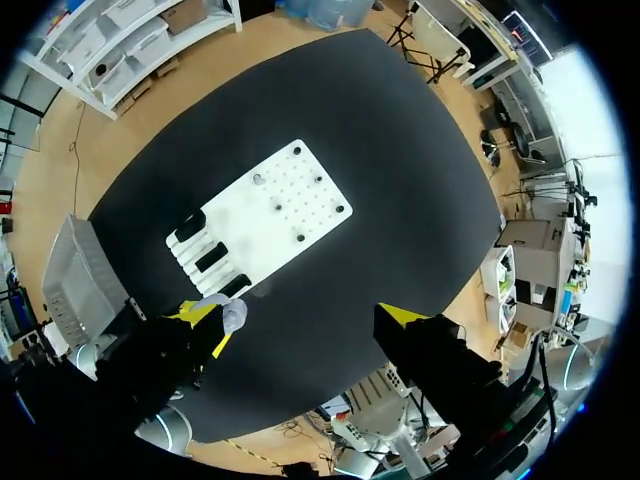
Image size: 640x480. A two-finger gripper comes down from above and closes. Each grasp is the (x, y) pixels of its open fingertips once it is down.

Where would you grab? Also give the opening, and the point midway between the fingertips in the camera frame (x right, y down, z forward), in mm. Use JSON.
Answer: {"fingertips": [[207, 245], [222, 266]], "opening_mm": 42, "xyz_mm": [-150, 36, 321]}

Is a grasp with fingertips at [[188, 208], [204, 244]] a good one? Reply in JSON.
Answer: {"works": true}

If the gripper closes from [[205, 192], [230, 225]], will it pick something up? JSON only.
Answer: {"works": false, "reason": "slips"}

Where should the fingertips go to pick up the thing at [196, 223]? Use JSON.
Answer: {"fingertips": [[189, 214], [203, 238]]}

